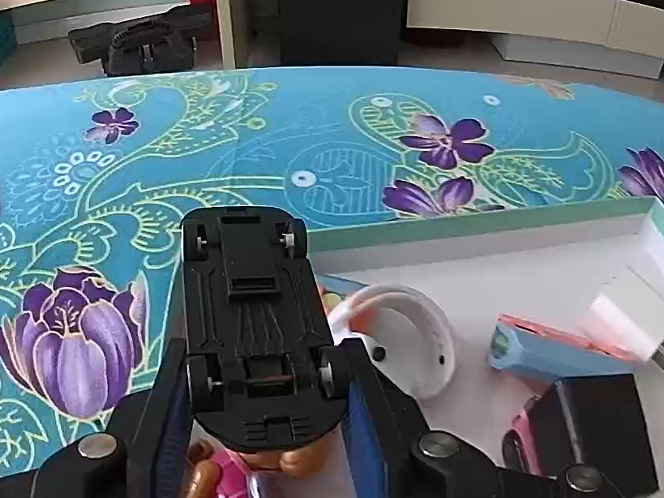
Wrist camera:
**Suppose the image is mirrored so that its left and right trade places. Is the black block at pixel column 600, row 435 then on the left or right side?**
left

**With only leftward moves allowed in the camera's view, which of the black toy car or the black block at pixel column 600, row 435 should be moved to close the gap between them?**
the black block

**Starting above the pink doll, does the gripper need to move right in the image to reach the white plug?**
yes

**Reading the image from its left edge, does the white plug come later than the black toy car?**
yes

**Discarding the one that sits higher in the picture, which of the pink doll or the white plug is kept?**
the pink doll

**If the black toy car is ranked as more distant from the camera than the white plug, is that ranking correct or wrong?**
wrong

